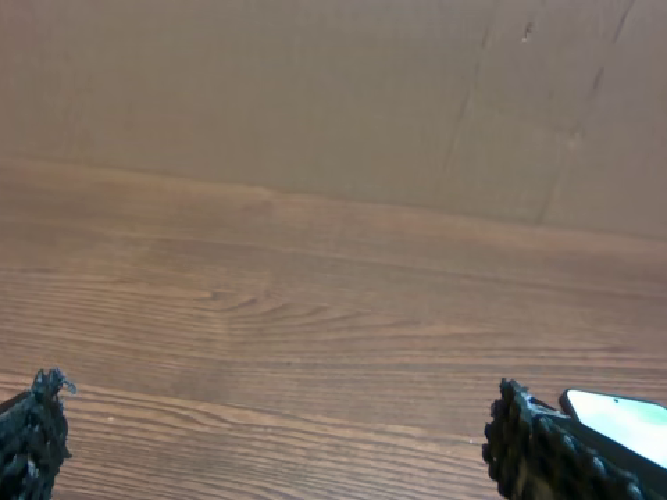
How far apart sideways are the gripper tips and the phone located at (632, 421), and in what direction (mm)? It's 247 mm to the right.
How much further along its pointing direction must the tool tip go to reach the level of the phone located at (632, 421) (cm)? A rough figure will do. 16 cm forward.
